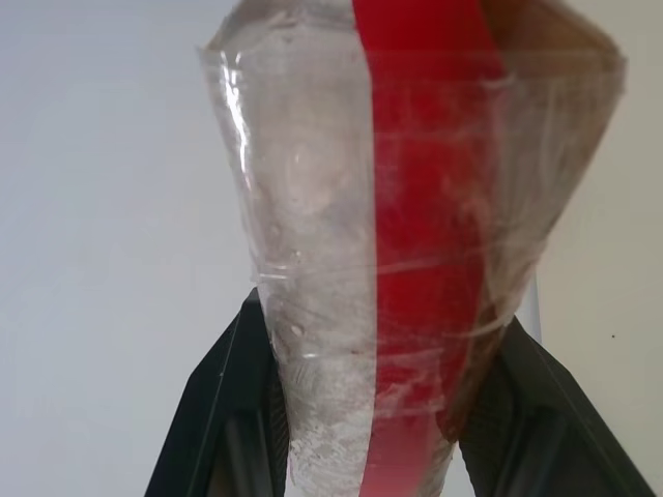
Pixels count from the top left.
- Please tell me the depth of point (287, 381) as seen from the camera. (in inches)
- 2.7 inches
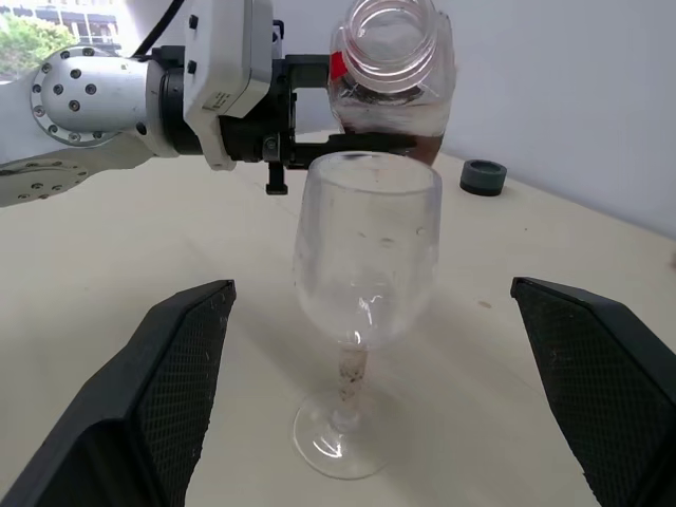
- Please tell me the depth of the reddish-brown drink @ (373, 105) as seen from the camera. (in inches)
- 8.0 inches
